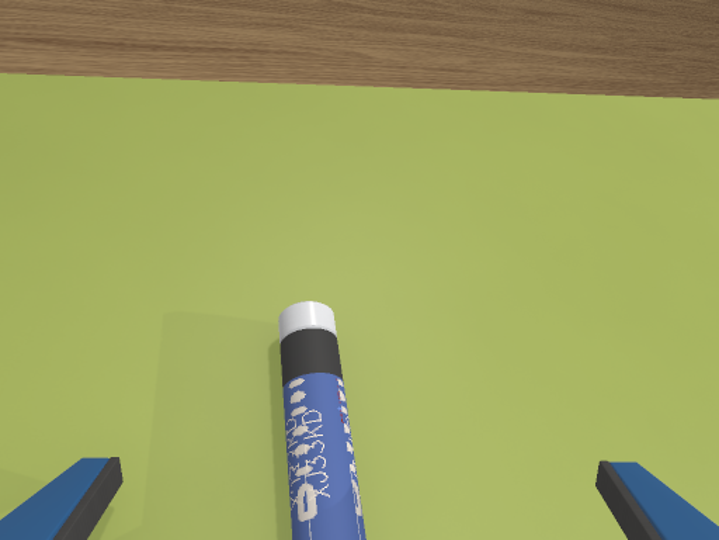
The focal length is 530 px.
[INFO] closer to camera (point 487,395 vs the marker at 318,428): the marker at 318,428
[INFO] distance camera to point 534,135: 0.287 m
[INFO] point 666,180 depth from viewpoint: 0.289 m
